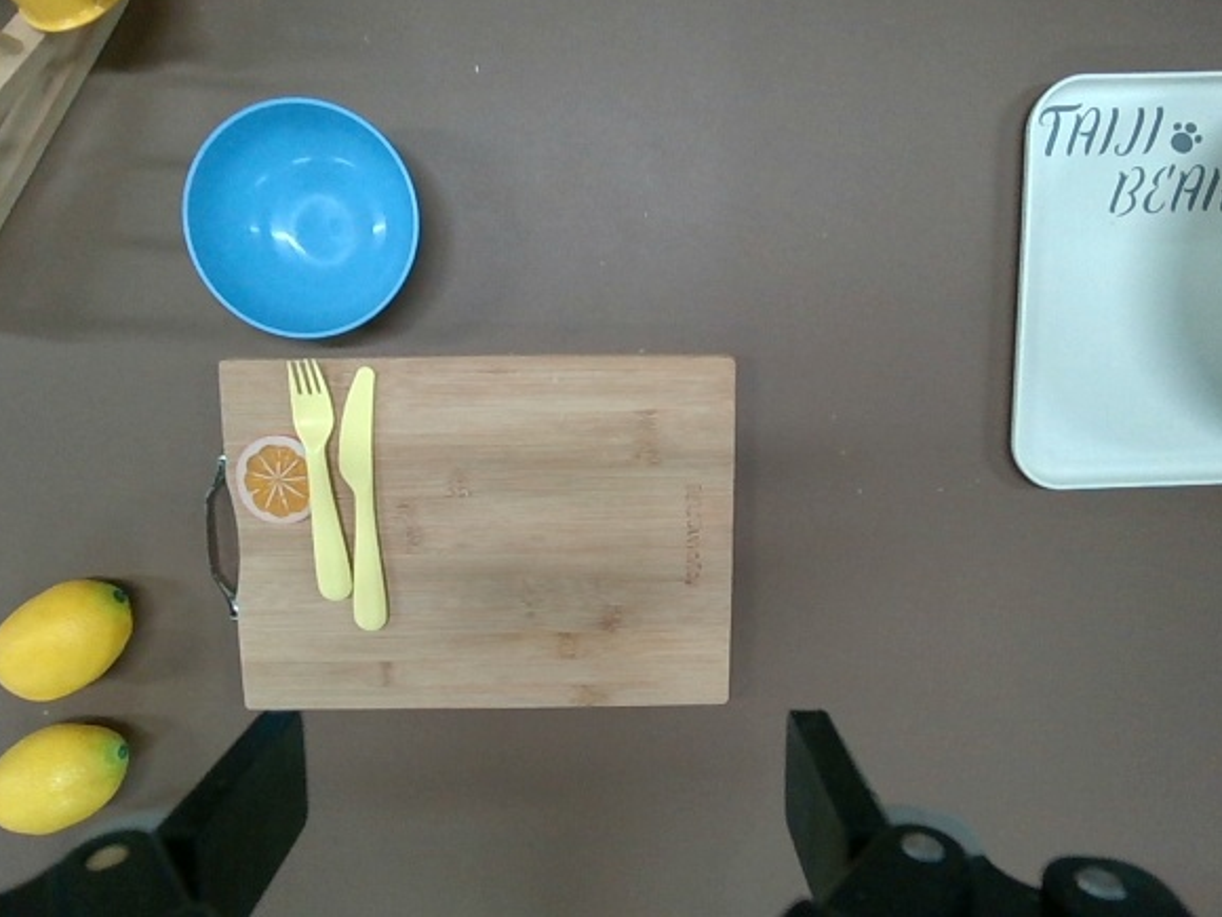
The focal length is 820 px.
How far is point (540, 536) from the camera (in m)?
0.54
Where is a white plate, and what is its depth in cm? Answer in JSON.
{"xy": [1136, 374], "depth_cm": 53.8}
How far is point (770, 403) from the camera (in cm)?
54.0
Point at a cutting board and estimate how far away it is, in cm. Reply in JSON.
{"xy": [557, 490], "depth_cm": 53.2}
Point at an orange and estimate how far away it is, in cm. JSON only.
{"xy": [270, 469], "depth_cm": 52.4}
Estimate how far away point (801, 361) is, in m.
0.54
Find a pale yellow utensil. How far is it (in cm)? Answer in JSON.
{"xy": [312, 412], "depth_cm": 51.7}
